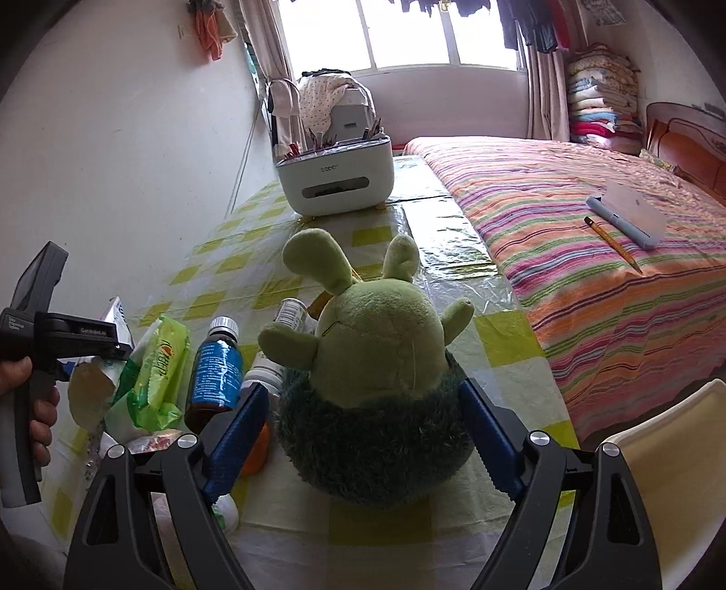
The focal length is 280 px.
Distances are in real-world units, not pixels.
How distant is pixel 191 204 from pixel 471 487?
1.025 metres

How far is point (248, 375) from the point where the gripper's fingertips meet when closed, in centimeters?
9.8

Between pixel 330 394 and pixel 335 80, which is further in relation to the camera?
pixel 335 80

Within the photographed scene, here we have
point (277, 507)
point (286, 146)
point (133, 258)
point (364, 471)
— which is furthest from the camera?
point (286, 146)

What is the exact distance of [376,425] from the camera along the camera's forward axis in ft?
0.310

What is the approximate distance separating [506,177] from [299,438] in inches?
26.20

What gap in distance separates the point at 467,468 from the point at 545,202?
45.3 centimetres

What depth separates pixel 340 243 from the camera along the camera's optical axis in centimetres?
38.6

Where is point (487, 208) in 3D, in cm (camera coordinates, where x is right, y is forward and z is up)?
(21.8, 43.4, 17.6)

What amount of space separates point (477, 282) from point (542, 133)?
278.3 centimetres

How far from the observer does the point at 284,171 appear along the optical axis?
1.371 feet

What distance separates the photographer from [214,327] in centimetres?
22.7

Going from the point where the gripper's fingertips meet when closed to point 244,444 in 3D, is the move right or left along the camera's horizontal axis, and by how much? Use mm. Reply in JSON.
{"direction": "left", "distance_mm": 43}

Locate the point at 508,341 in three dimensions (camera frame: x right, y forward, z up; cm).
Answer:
(11.5, 20.0, -2.6)

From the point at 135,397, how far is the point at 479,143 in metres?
1.287

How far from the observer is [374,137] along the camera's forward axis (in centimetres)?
45.4

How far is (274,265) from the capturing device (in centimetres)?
37.7

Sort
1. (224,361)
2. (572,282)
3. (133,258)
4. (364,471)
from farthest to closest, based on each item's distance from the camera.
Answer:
(133,258) > (572,282) > (224,361) > (364,471)

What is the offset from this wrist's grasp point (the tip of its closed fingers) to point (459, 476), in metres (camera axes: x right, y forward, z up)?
(0.054, 0.003, -0.059)

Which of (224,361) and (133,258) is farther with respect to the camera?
(133,258)

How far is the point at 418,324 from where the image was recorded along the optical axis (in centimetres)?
9.7

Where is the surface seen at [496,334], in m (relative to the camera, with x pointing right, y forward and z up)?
(0.108, 0.208, -0.021)

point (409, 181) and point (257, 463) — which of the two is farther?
point (409, 181)

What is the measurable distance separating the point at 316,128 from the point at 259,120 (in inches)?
22.35

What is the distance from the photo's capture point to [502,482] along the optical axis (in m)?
0.063

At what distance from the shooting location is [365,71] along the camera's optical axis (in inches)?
71.95

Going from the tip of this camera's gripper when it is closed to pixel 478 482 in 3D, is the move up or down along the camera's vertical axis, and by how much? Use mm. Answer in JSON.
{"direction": "down", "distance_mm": 61}
